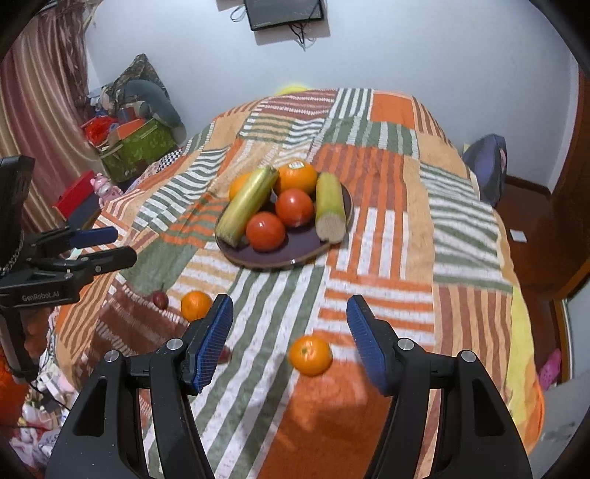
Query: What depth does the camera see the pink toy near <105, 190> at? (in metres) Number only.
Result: 0.752
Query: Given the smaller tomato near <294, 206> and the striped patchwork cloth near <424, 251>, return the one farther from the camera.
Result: smaller tomato
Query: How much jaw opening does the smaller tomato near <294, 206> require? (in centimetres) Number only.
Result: 4.4
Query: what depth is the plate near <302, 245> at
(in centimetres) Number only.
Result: 27.0
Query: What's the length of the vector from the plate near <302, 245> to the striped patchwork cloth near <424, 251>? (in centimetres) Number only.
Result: 14.5
